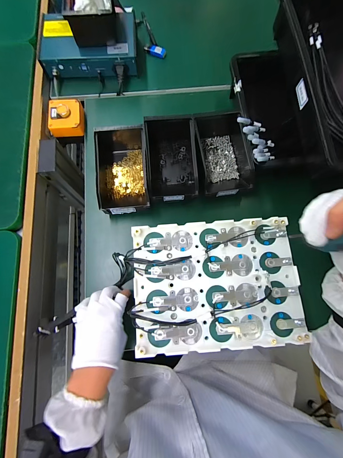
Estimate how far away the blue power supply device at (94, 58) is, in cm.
56.6
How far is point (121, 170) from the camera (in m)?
0.450
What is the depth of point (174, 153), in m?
0.455
